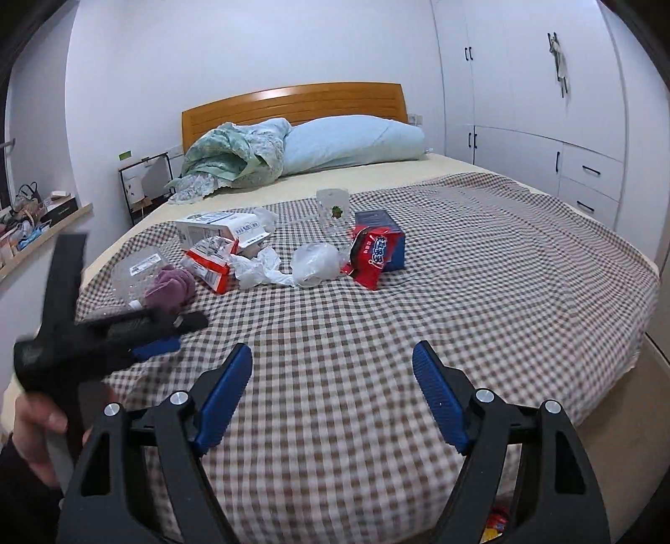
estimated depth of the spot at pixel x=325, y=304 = 0.31 meters
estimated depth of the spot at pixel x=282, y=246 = 0.46 meters
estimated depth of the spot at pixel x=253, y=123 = 1.54 meters
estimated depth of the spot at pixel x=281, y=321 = 0.29 meters
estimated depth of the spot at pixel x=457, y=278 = 0.34 meters
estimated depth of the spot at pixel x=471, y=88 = 1.36 meters
